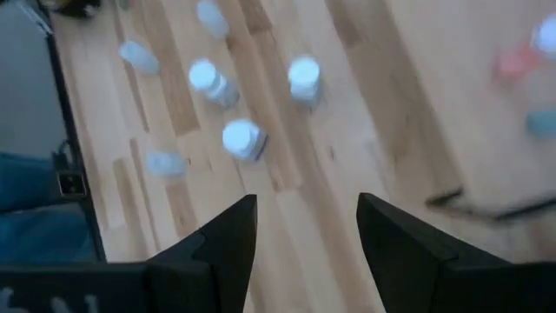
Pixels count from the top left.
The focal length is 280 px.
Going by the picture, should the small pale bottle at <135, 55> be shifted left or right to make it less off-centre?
right
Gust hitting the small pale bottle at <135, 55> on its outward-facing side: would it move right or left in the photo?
right
